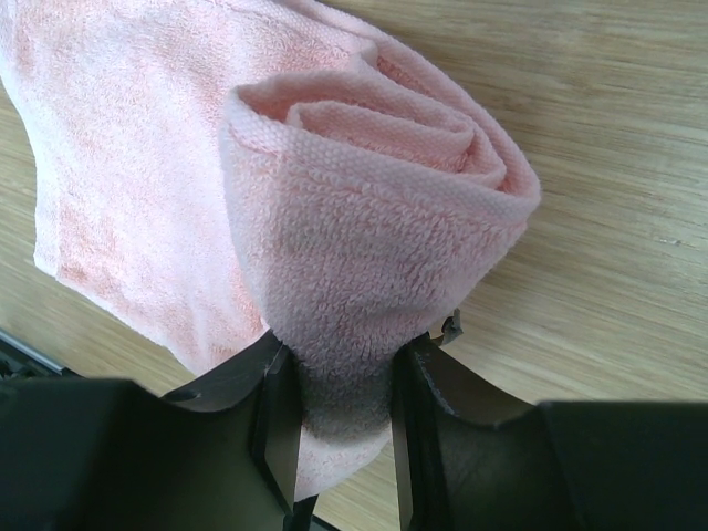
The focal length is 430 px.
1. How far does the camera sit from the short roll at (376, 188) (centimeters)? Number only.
8.9
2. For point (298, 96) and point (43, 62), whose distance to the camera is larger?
point (43, 62)
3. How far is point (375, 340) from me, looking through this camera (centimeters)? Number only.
11.0
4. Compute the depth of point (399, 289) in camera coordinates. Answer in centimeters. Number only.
10.2
